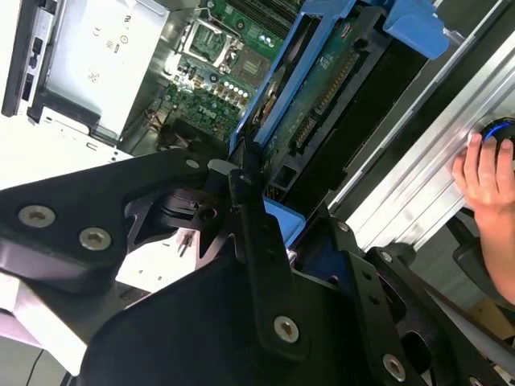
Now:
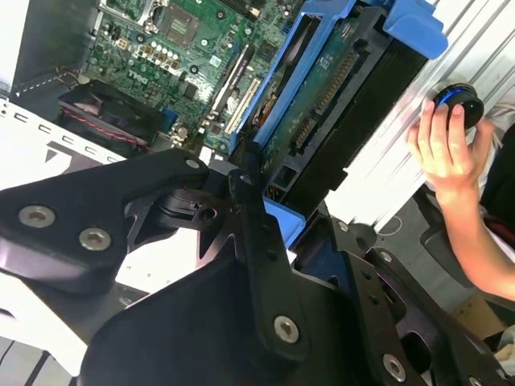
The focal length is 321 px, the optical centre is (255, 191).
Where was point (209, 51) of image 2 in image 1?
hidden
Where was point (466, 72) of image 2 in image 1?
[511, 106]
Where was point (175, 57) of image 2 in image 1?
[245, 95]
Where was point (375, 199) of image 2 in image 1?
[416, 221]
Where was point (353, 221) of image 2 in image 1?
[394, 241]
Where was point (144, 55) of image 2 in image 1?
[215, 92]
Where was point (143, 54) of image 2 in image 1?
[214, 91]
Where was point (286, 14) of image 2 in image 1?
hidden
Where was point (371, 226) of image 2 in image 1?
[410, 245]
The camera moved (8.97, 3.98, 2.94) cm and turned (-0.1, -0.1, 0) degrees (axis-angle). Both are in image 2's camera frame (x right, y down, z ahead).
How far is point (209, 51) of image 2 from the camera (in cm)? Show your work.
Match in image 1: hidden, so can't triangulate
Estimated depth: about 41.1 cm
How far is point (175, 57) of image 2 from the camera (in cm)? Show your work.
Match in image 1: (245, 95)
Lens distortion: small
Corrected for the turn = (245, 95) rotated by (0.1, 0.1, 0) degrees = (246, 94)
Parallax in x = 246 - 175 = 71 px
Pixels from centre = 246 - 255 = -9 px
Depth = (focal length * move right - pixels from centre * move ahead) / parallax = (321 * 8.97 - (-9) * 2.94) / 71 = (2879.37 - (-26.46)) / 71 = 2905.83 / 71 = 40.9 cm
